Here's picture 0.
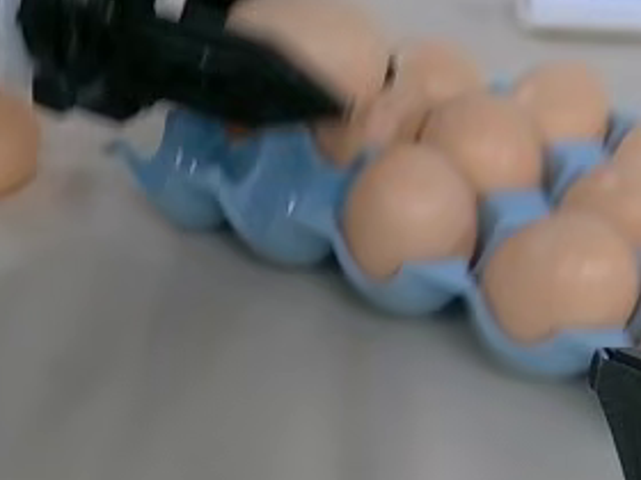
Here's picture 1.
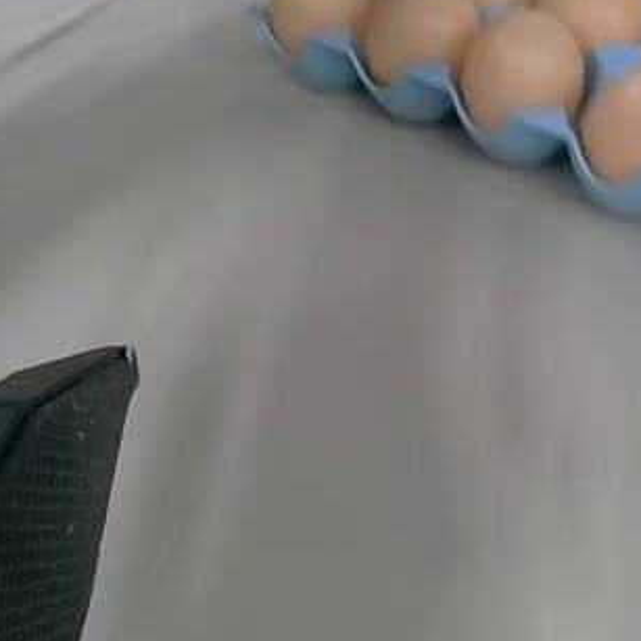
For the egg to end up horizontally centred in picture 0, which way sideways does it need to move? left
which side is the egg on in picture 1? right
